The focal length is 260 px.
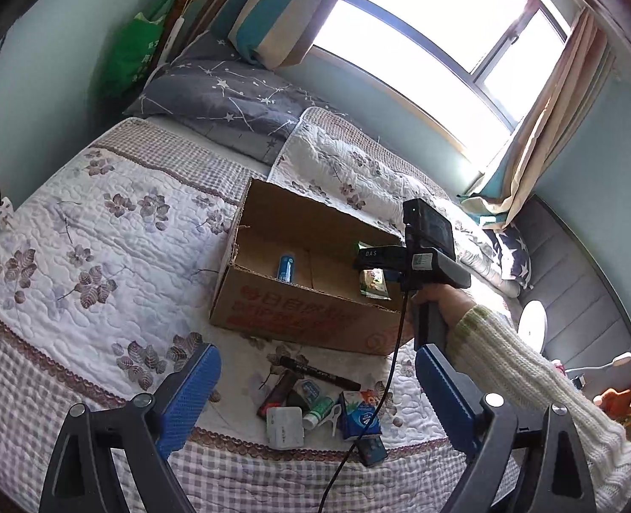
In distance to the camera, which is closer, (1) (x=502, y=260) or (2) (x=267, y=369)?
(2) (x=267, y=369)

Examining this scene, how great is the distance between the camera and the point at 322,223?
49.0 cm

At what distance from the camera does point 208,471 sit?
7.32 inches

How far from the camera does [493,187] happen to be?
117.0 centimetres

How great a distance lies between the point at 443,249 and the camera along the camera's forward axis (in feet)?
0.990

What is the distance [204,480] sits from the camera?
176 millimetres

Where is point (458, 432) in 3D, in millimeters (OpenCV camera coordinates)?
(51, 61, 66)

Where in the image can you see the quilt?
(89, 249)

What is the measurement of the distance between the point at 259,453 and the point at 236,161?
66.0cm

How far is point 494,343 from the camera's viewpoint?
0.679 ft

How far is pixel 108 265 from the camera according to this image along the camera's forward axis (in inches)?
11.20

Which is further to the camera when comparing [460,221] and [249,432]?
[460,221]

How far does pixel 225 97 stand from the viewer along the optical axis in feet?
2.175

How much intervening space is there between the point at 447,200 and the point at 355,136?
1.754ft

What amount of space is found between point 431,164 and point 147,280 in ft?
4.656

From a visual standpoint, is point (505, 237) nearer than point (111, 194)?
No

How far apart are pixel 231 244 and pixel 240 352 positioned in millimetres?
144

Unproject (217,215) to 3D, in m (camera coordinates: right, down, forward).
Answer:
(-0.186, -0.080, 0.473)
